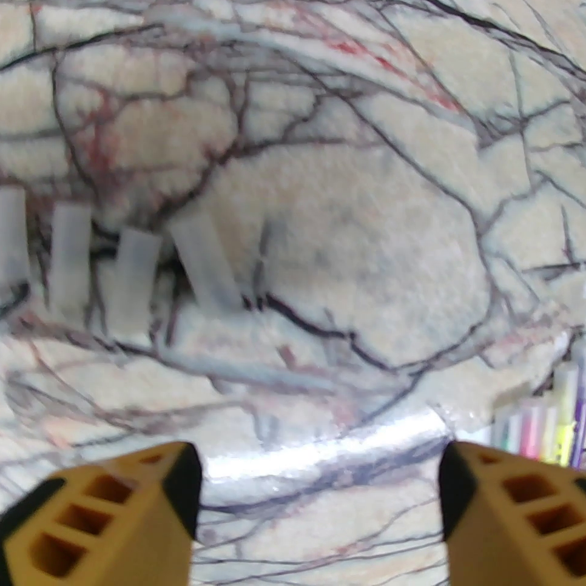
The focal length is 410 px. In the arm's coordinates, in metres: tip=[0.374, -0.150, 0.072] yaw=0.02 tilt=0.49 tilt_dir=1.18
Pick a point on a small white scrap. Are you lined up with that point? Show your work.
Small white scrap: at (7, 201)
Where the gripper would land: (265, 376)
Error right in the image: about -0.102 m
Error up in the image: about 0.068 m
Image right, in the arm's axes = (cos(yaw), sin(yaw)) = (cos(0.02), sin(0.02)) = (1.000, 0.020)
Image up, in the arm's axes = (-sin(yaw), cos(yaw)) = (-0.020, 1.000)
Move = error right * image right + error up * image up = -0.102 * (1.000, 0.020) + 0.068 * (-0.020, 1.000) = (-0.103, 0.066) m
New position = tip + move = (0.374, -0.150) + (-0.103, 0.066) = (0.271, -0.084) m
Length of the move = sqrt((-0.103)^2 + 0.066^2) = 0.122 m
Lined up (within 0.02 m)? 0.122 >= 0.02, so no
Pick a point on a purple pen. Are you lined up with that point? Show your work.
Purple pen: at (584, 349)
Where the gripper would land: (265, 376)
Error right in the image: about 0.190 m
Error up in the image: about -0.009 m (as if seen from straight overhead; perspective puts the point's pixel above the landing spot)
Image right, in the arm's axes = (cos(yaw), sin(yaw)) = (cos(0.02), sin(0.02)) = (1.000, 0.020)
Image up, in the arm's axes = (-sin(yaw), cos(yaw)) = (-0.020, 1.000)
Move = error right * image right + error up * image up = 0.190 * (1.000, 0.020) + (-0.009) * (-0.020, 1.000) = (0.190, -0.005) m
New position = tip + move = (0.374, -0.150) + (0.190, -0.005) = (0.564, -0.155) m
Length of the move = sqrt(0.190^2 + (-0.005)^2) = 0.190 m
Lined up (within 0.02 m)? 0.190 >= 0.02, so no
